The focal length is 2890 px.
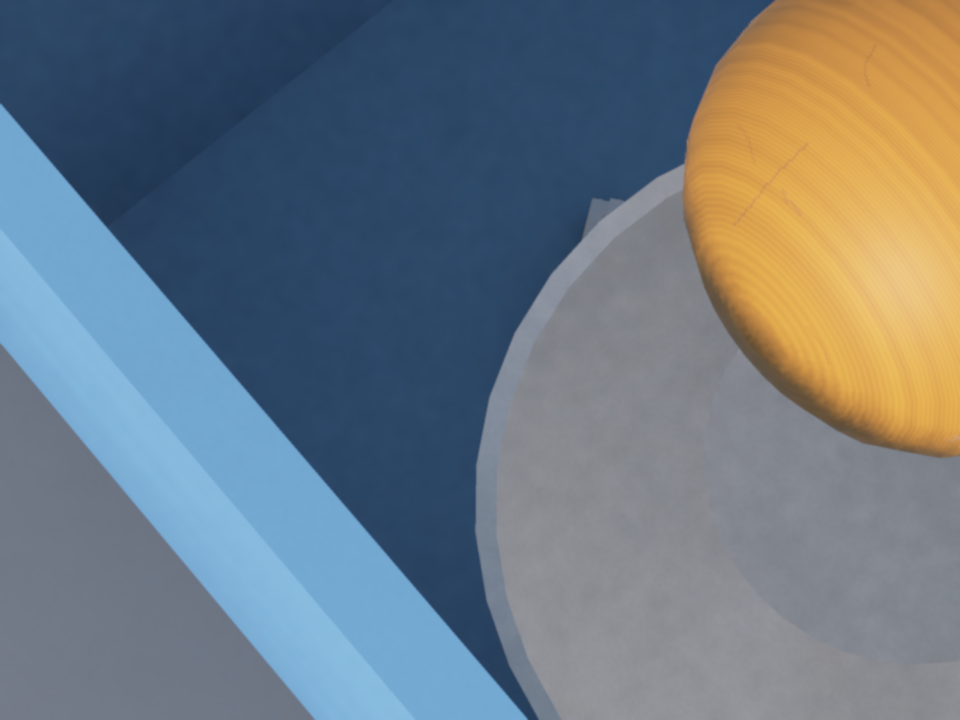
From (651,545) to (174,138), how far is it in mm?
144

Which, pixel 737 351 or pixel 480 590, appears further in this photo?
pixel 480 590

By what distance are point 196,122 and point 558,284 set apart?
149 millimetres

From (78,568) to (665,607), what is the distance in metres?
0.14

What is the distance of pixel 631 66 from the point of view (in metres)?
0.54

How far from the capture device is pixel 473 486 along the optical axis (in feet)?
1.72

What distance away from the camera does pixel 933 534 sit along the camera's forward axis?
425 mm

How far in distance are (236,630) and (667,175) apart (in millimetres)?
166

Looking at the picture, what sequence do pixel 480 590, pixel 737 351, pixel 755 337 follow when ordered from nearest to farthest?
pixel 755 337, pixel 737 351, pixel 480 590

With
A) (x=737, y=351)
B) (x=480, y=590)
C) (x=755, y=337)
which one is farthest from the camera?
(x=480, y=590)

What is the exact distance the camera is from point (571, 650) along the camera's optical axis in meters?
0.42

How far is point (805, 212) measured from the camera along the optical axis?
0.32 metres

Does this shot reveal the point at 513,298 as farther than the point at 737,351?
Yes

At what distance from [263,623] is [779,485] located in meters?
0.08

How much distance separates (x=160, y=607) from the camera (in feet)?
1.71

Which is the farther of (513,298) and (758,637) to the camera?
(513,298)

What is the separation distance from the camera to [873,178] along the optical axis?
0.32m

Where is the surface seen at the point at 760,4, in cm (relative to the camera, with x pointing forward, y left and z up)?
(54.7, -5.3, 6.7)

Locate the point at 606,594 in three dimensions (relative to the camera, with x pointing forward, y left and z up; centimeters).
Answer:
(42.4, -1.9, -3.4)

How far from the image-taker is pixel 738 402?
427mm

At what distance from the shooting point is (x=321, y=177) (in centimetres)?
53.9

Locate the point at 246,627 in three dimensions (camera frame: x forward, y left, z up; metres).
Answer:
(0.489, 0.040, -0.045)

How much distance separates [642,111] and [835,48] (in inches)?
8.60
